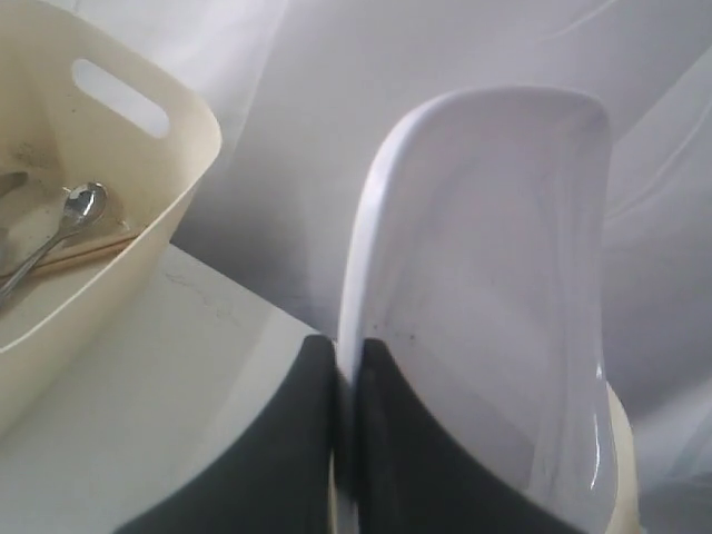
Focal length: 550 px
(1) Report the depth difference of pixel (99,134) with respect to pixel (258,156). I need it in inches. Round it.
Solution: Around -3 inches
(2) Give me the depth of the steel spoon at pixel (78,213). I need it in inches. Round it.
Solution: Around 16 inches
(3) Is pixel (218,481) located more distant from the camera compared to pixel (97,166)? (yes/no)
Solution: No
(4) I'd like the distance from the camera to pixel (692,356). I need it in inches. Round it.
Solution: Around 19 inches
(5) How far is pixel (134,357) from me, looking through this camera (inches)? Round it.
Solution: Around 16 inches
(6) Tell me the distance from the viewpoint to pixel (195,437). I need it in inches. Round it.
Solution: Around 15 inches
